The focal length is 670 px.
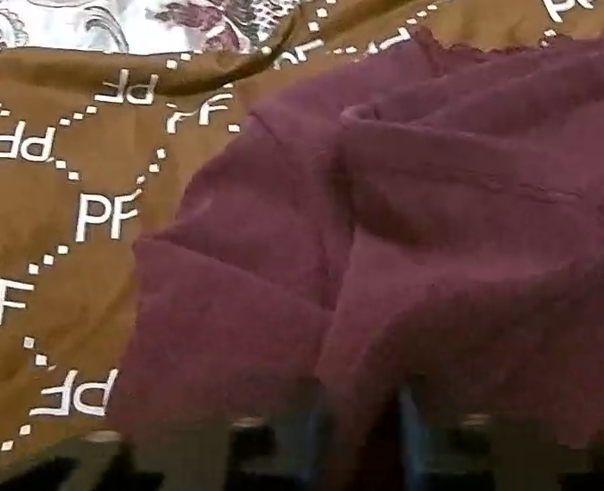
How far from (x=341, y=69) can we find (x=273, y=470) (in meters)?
0.222

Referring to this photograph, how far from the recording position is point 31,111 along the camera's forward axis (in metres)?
0.346

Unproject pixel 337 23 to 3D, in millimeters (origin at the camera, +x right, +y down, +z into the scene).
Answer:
(19, -125, 359)

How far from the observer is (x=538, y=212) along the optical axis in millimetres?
207

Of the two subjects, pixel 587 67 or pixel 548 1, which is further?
pixel 548 1

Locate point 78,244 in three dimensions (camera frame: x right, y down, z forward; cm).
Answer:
(-10.5, 0.0, 29.9)

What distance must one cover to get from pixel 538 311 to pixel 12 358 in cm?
20.4

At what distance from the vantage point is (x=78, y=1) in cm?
40.3

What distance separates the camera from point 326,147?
0.822 ft

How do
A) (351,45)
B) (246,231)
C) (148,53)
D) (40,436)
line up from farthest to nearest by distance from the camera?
1. (148,53)
2. (351,45)
3. (246,231)
4. (40,436)

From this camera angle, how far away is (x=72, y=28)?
1.280 feet

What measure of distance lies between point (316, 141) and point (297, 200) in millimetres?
24

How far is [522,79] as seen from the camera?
0.245 meters

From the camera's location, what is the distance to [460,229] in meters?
0.209

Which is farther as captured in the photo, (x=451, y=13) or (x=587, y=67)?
(x=451, y=13)

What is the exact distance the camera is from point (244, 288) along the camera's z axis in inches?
9.11

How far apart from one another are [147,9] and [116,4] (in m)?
0.022

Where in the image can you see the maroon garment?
[578, 256]
